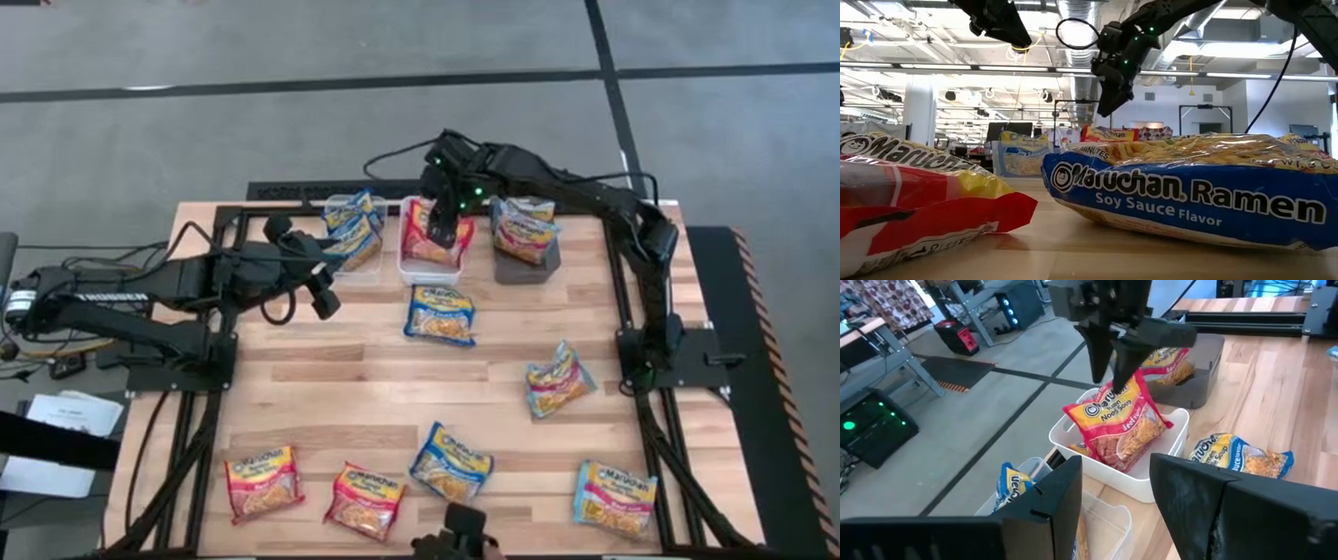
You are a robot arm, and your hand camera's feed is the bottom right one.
How big is the sideways gap from the hand to the red-trimmed Maruchan packet at (1122, 425), and which way? Answer in centimeters.
right: 3.5

How far does the hand need to go straight ahead to be even with the red-trimmed Maruchan packet at (1122, 425)? Answer in centimeters.
25.8

